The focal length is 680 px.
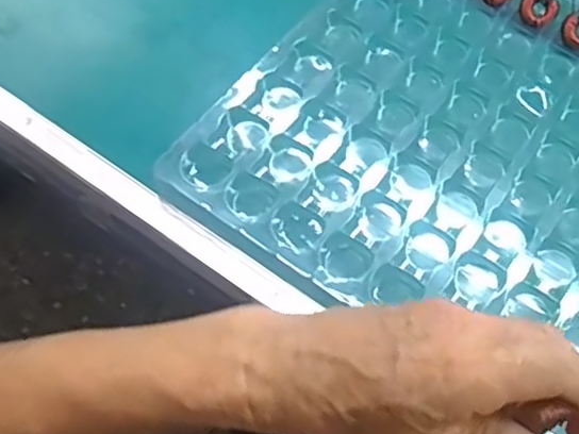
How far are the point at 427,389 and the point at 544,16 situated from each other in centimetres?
32.0

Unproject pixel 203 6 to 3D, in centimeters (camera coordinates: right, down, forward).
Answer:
(-6.0, -15.3, 50.2)

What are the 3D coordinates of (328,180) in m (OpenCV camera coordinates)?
(0.025, -0.023, 0.421)

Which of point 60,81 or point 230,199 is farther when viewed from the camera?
point 60,81

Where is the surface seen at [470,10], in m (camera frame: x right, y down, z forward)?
(0.131, -0.151, 0.469)

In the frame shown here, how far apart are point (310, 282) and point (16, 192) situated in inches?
39.92

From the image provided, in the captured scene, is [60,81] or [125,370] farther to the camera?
[60,81]

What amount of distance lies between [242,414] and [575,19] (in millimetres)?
348

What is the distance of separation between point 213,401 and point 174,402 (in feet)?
0.05

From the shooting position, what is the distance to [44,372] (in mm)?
305

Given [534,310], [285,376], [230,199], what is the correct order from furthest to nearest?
1. [230,199]
2. [534,310]
3. [285,376]

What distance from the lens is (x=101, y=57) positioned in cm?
48.0

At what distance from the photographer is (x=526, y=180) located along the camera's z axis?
40.7 cm

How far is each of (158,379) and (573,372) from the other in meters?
0.16

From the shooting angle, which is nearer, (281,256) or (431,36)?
(281,256)

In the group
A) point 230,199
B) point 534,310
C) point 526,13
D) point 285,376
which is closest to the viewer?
point 285,376

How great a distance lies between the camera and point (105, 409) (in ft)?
0.96

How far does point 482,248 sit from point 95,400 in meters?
0.21

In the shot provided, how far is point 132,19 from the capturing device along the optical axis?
486mm

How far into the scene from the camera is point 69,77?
479 millimetres

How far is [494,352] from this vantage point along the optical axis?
0.24 metres

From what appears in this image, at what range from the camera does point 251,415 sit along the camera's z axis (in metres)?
0.28

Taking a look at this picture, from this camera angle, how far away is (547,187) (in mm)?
403
